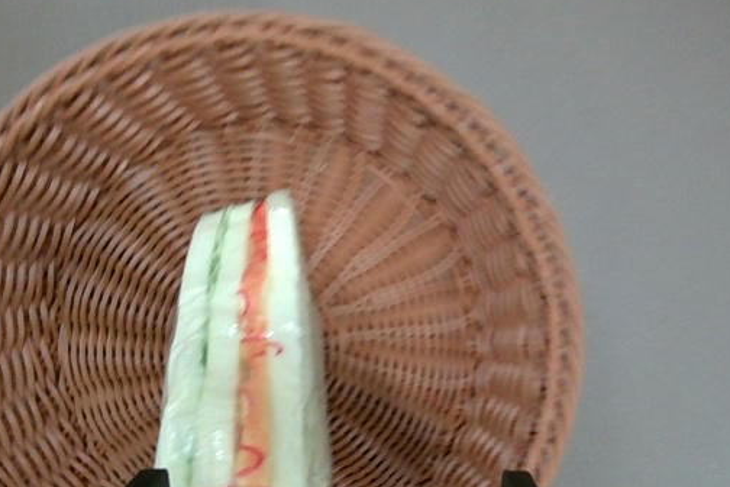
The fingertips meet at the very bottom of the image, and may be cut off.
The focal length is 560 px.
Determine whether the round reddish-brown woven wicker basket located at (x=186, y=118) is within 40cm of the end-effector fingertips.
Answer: yes
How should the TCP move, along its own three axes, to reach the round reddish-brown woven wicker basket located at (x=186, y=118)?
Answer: left 8.1cm / up 12.0cm / forward 12.7cm
